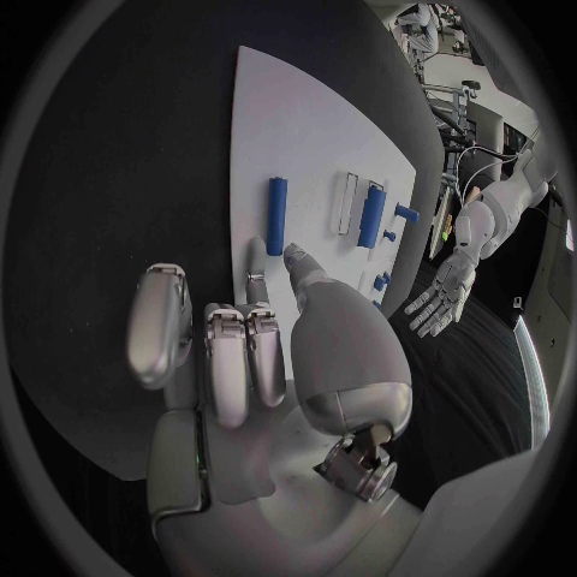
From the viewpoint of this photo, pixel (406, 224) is thirteen inches away.
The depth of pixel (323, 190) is six inches.
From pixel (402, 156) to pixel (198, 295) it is fourteen inches.
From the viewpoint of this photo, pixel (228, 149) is four inches away.
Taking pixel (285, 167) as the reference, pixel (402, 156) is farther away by four inches.
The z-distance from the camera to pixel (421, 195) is thirteen inches.
